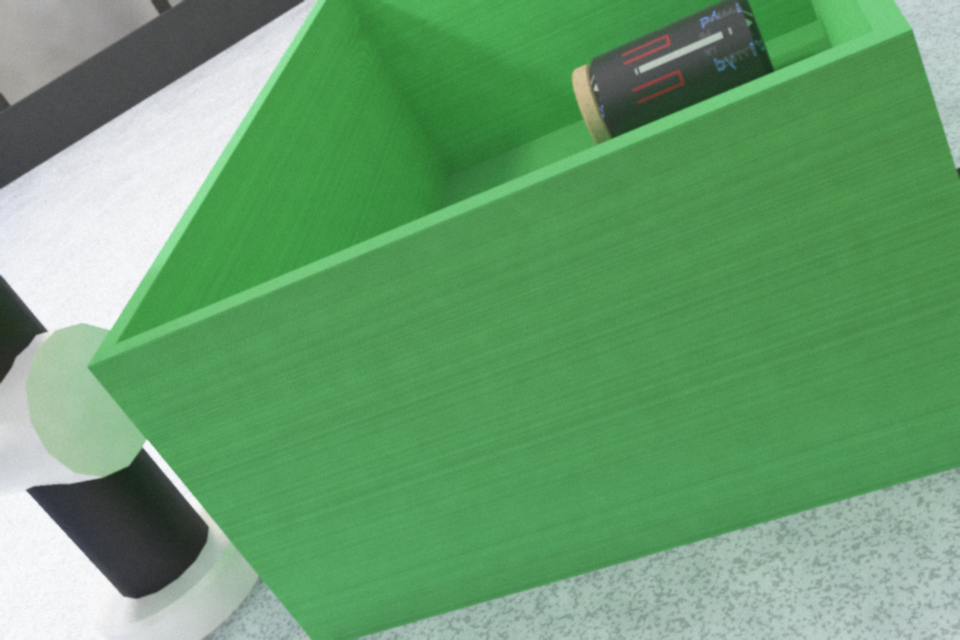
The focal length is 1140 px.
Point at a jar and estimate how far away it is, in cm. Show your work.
Location: (671, 69)
Opposite edges: (579, 105), (759, 31)
Size in pixels = sqrt((759 - 579)^2 + (105 - 31)^2) = 195 px
True size: about 15.2 cm
Depth = focal length * true size / size in pixels = 1140 * 15.2 / 195 = 88.9 cm
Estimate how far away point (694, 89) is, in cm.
91.1
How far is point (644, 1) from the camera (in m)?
1.026
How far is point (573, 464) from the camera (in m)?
0.566
